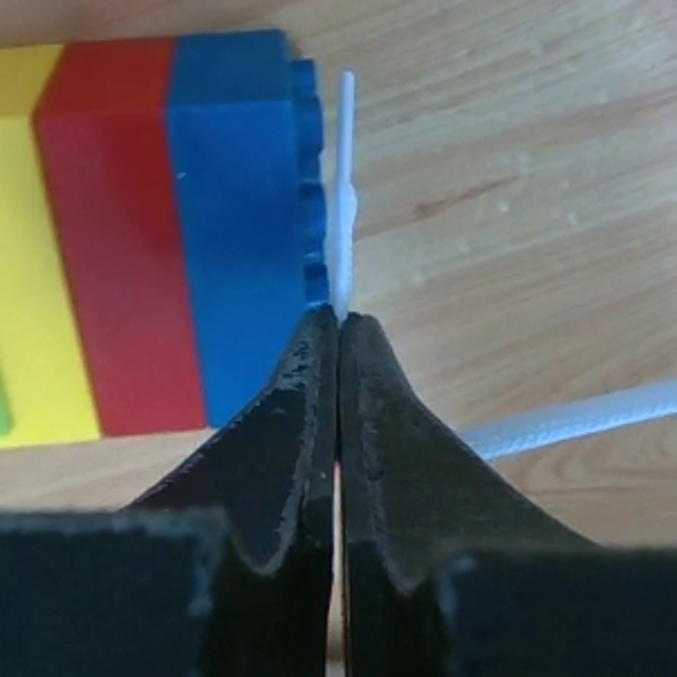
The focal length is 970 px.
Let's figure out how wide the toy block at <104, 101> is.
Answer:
0.7 inches.
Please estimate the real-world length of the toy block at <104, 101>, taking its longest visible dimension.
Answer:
2.7 inches.
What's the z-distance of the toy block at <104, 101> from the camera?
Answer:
5.8 inches.
